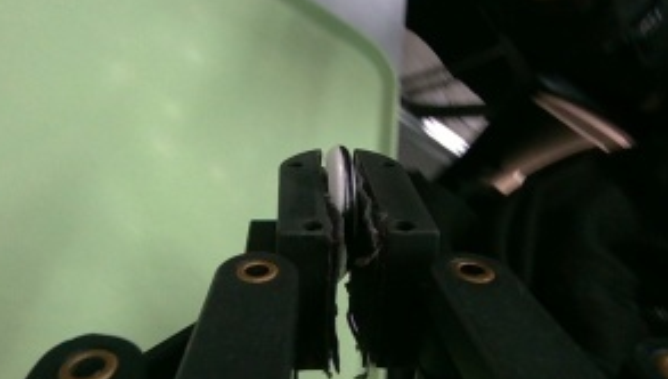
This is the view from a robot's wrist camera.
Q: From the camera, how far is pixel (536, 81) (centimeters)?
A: about 43.3 cm
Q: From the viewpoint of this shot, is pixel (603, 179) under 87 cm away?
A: yes
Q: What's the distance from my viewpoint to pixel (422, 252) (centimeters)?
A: about 7.9 cm
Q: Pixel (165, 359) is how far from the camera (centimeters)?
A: about 6.4 cm
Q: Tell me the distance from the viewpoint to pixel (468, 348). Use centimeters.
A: about 6.2 cm
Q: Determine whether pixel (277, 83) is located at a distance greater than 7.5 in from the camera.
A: yes
